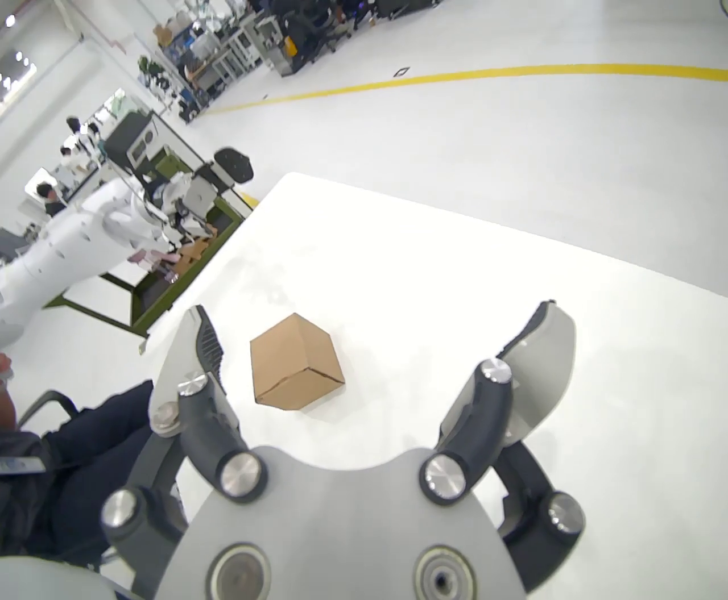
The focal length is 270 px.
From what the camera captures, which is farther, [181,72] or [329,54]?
[181,72]

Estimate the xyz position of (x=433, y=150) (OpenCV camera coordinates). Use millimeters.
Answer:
(464, -754, 1479)

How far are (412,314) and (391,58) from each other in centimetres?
307.6

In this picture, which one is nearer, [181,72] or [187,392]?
[187,392]

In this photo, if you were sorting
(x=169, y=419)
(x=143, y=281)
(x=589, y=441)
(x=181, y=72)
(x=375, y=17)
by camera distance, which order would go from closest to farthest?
(x=169, y=419) → (x=589, y=441) → (x=143, y=281) → (x=375, y=17) → (x=181, y=72)

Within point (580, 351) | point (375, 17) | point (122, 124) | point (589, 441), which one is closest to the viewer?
point (589, 441)

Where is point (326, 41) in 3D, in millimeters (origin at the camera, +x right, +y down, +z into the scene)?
(-292, -3174, 3356)

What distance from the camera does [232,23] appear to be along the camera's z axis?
12.864 ft

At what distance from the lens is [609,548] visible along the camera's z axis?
0.17 meters

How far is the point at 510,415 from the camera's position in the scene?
67mm

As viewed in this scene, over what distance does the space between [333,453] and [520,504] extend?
29.1cm

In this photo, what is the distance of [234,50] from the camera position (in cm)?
409.9

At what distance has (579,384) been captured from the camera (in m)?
0.23

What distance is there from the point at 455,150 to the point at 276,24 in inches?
126.65

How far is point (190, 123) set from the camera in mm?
4411

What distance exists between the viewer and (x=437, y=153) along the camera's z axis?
145.5 centimetres

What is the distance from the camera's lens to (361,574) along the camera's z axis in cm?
4.4

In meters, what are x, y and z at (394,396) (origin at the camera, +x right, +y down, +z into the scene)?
(0.051, 0.128, 0.310)

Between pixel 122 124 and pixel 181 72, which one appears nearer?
pixel 122 124

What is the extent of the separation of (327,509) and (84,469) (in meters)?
0.88

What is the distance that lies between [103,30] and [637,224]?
7.32 meters

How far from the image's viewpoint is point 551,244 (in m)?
0.30

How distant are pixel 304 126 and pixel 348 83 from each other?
630mm
